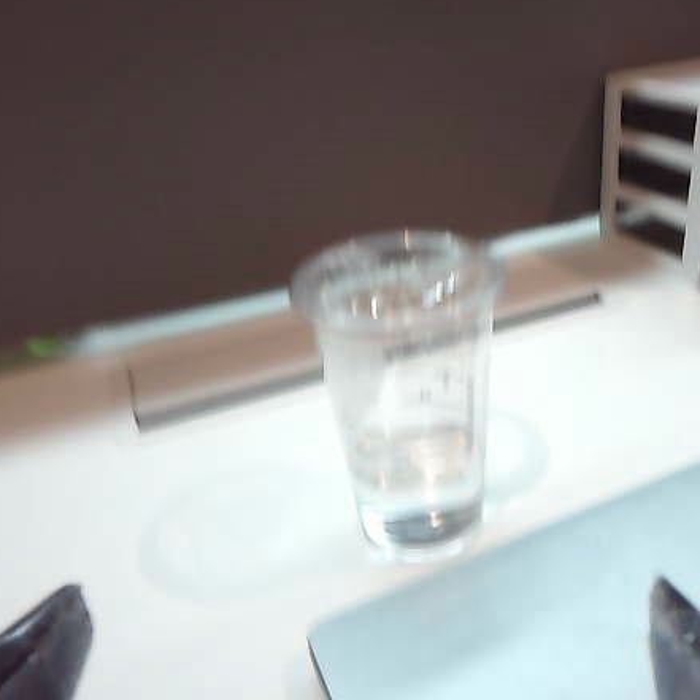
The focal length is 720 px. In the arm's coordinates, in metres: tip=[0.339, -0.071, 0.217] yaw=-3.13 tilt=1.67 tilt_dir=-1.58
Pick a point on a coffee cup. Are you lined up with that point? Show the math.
Coffee cup: pixel (400, 391)
Spot straight below the gripper: below the picture
Error right in the picture ≈ -0.014 m
Error up in the picture ≈ 0.193 m
Picture right, in the arm's axes = (cos(yaw), sin(yaw)) = (cos(-3.13), sin(-3.13)) = (-1.000, -0.012)
Picture up, in the arm's axes = (-sin(yaw), cos(yaw)) = (0.012, -1.000)
Move = error right · picture right + error up · picture up = -0.014 · (-1.000, -0.012) + 0.193 · (0.012, -1.000) = (0.016, -0.193) m
Goal = tip + move = (0.339, -0.071) + (0.016, -0.193) = (0.355, -0.264) m
Distance to move = √(0.016² + (-0.193)²) = 0.194 m
Lined up (within 0.02 m)? 0.194 ≥ 0.02, so no
